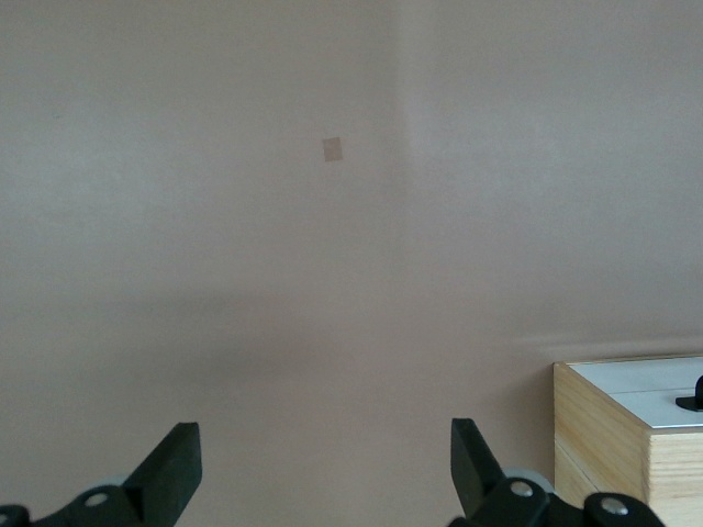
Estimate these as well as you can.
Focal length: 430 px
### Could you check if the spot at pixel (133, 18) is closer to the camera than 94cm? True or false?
true

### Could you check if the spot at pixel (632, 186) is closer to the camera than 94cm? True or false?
true

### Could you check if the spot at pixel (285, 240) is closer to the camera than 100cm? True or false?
true

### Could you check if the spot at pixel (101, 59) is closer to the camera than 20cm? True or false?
false

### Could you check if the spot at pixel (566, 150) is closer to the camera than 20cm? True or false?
false

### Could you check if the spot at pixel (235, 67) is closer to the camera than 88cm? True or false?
true

